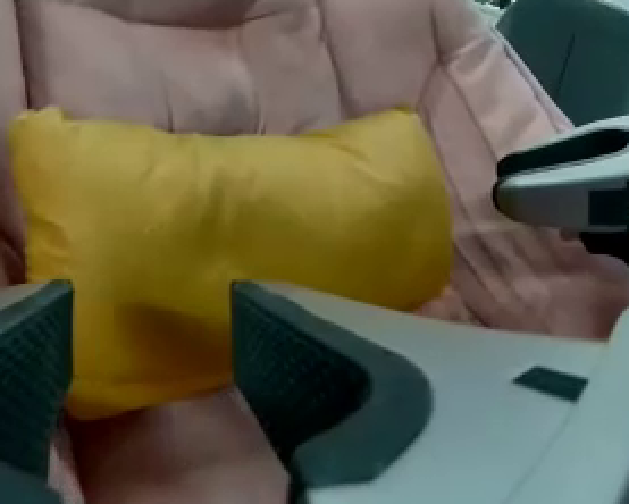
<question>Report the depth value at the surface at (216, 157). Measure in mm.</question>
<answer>175 mm</answer>
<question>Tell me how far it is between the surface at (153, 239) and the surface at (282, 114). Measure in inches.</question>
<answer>9.7 in</answer>
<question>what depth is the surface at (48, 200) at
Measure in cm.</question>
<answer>12.1 cm</answer>
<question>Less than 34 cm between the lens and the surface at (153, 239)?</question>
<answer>yes</answer>
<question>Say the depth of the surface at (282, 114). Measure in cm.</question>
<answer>34.4 cm</answer>
